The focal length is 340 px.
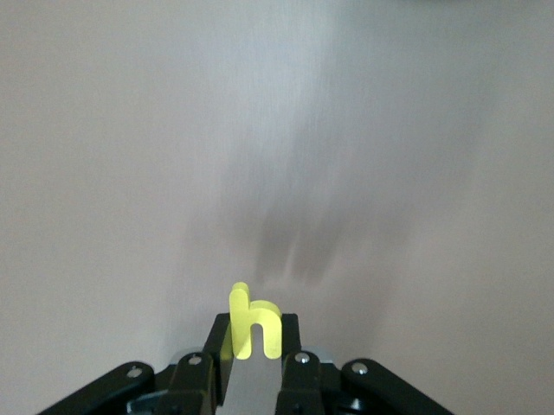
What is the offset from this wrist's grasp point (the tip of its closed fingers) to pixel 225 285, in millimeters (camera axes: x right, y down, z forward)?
(-21, -14, 34)

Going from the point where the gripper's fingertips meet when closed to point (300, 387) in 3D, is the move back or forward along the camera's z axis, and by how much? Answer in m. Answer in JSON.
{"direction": "back", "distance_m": 0.068}

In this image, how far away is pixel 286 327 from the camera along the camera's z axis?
0.14 m

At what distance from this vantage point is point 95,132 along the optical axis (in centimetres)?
19.5

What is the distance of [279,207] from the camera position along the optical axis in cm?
19.5

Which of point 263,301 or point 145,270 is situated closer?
point 263,301

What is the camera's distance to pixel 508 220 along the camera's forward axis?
193 mm

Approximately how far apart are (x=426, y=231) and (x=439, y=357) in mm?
76

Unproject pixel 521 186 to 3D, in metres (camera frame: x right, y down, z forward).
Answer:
(0.140, -0.013, 0.192)

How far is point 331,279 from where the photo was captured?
0.20 meters

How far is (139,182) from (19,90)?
0.09 metres

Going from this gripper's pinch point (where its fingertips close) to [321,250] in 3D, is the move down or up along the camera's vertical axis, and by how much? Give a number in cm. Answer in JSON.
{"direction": "up", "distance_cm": 3.6}

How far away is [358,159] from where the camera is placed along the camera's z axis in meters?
0.19

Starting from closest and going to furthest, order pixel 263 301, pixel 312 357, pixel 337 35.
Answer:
pixel 312 357 → pixel 263 301 → pixel 337 35

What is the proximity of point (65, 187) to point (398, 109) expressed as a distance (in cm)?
20.0

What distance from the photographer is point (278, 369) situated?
0.20m

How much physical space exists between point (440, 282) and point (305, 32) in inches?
6.47

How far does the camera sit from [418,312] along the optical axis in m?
0.20

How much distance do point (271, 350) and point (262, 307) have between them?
19mm

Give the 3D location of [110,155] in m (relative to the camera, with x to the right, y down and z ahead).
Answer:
(-0.099, -0.032, 0.195)

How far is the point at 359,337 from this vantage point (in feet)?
0.65

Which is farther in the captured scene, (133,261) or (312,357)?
(133,261)

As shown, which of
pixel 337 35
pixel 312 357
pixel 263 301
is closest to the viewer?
pixel 312 357

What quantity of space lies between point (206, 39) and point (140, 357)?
0.19 m

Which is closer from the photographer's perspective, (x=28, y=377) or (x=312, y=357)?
(x=312, y=357)

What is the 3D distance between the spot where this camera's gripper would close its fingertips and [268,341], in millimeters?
21

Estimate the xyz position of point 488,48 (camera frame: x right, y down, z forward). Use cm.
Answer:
(11.9, -9.1, 18.8)
